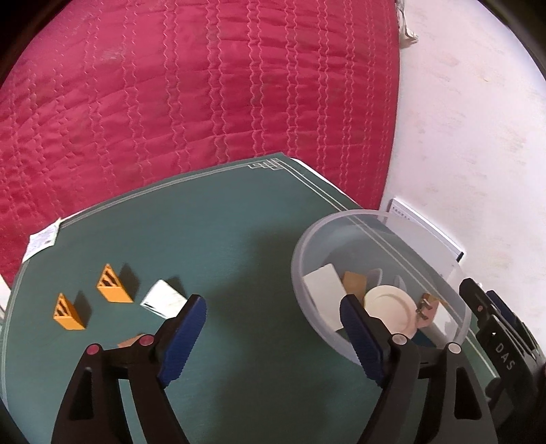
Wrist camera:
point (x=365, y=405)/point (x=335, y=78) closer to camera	Point (x=365, y=405)
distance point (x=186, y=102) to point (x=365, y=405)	23 inches
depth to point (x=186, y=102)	15 inches
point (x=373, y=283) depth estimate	9 inches
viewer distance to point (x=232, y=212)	13 inches
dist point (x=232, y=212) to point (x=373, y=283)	9 inches
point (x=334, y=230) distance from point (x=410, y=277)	5 inches
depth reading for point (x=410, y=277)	9 inches
